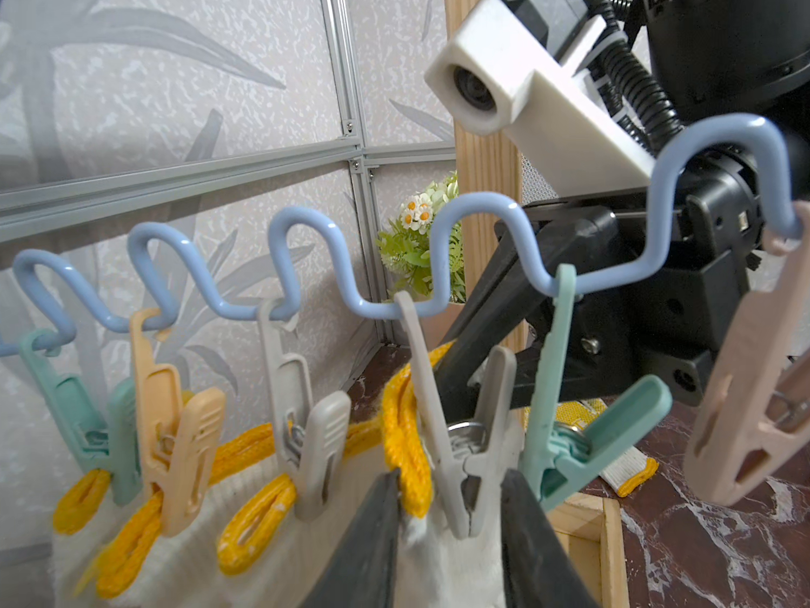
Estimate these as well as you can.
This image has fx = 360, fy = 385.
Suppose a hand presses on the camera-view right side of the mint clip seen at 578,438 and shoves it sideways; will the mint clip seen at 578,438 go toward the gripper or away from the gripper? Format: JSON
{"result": "toward the gripper"}
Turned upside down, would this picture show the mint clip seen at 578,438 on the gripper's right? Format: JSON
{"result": "no"}
